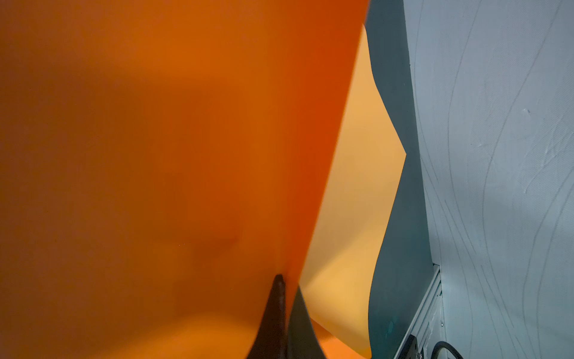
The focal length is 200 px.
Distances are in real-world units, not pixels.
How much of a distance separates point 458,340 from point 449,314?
0.069 meters

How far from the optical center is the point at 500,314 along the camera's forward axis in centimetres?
44.3

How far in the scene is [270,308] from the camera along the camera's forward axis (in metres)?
0.072

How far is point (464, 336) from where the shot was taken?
20.03 inches

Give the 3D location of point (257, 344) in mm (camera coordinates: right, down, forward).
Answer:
(-8, 47, 59)

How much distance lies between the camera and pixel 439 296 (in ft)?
1.647

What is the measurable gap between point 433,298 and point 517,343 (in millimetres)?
171

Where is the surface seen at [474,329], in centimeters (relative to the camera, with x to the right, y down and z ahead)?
(46.3, 35.6, 48.9)

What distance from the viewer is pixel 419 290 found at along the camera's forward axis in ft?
1.376

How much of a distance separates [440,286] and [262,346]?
2.121 feet

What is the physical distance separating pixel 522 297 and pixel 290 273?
0.548 meters

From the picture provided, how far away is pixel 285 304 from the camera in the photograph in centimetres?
7.3

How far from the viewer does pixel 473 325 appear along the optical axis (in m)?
0.489

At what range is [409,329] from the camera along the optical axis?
382 mm

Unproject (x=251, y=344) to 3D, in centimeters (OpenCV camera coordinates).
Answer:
(-2.7, 13.1, 16.5)

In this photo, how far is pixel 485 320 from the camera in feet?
1.532
